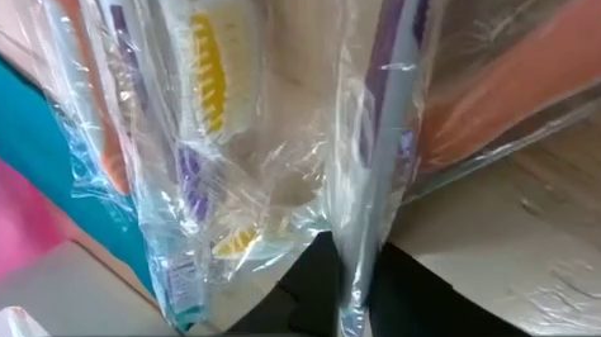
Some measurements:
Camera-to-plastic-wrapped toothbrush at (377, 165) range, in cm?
Depth: 8.1 cm.

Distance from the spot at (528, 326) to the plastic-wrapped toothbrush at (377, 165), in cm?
About 5.3 cm, straight-line.

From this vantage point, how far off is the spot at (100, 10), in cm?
The spot at (100, 10) sits about 10.9 cm away.

